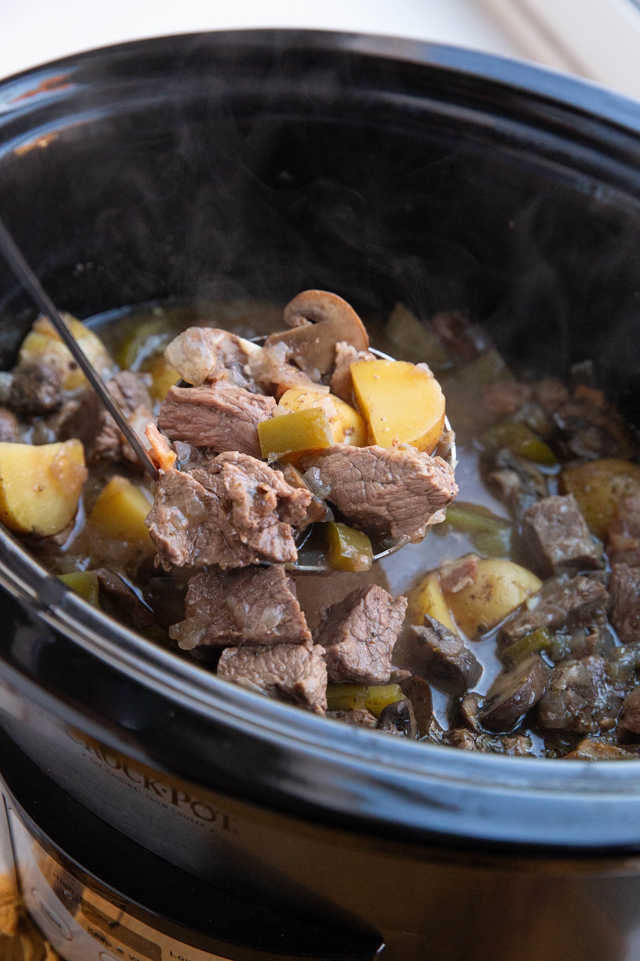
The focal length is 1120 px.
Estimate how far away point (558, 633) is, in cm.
35.4
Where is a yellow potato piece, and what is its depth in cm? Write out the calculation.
Position in the image: (492, 596)
Edges: (456, 621), (527, 570)
Apparent span = sqrt((527 - 456)^2 + (621 - 570)^2) = 87 px
True span ≈ 2.8 cm
Depth = focal length * true span / apparent span = 1120 * 2.8 / 87 = 36.0 cm
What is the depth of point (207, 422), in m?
0.315
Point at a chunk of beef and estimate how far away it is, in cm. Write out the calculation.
Position in the image: (225, 514)
Edges: (145, 522), (306, 509)
Apparent span = sqrt((306 - 145)^2 + (522 - 509)^2) = 162 px
True span ≈ 4.2 cm
Depth = focal length * true span / apparent span = 1120 * 4.2 / 162 = 29.0 cm
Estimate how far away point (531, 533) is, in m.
0.384
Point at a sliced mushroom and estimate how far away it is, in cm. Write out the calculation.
Position in the image: (319, 331)
Edges: (267, 347), (354, 310)
Apparent span = sqrt((354 - 267)^2 + (347 - 310)^2) = 95 px
True span ≈ 3.0 cm
Depth = focal length * true span / apparent span = 1120 * 3.0 / 95 = 35.4 cm
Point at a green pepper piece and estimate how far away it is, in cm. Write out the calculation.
Position in the image: (295, 433)
Edges: (260, 444), (329, 424)
Apparent span = sqrt((329 - 260)^2 + (444 - 424)^2) = 72 px
True span ≈ 2.0 cm
Depth = focal length * true span / apparent span = 1120 * 2.0 / 72 = 31.1 cm
